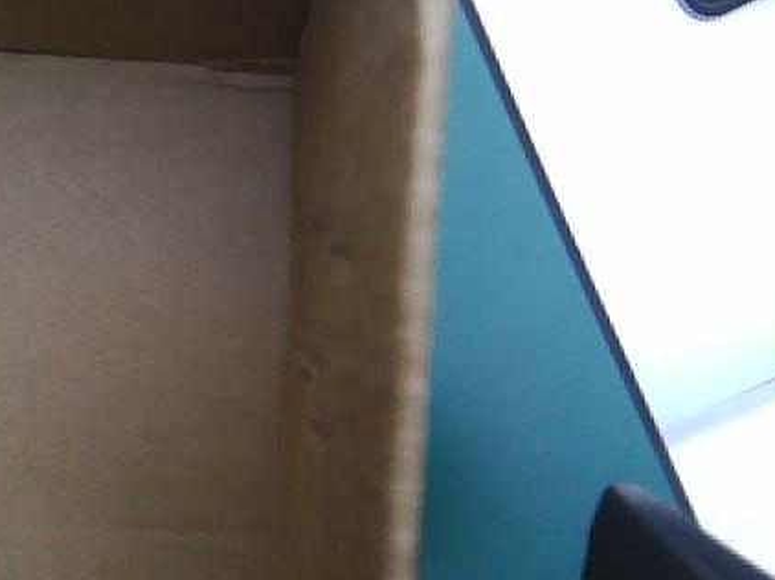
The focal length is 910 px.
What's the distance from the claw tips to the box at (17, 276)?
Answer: 9.5 centimeters
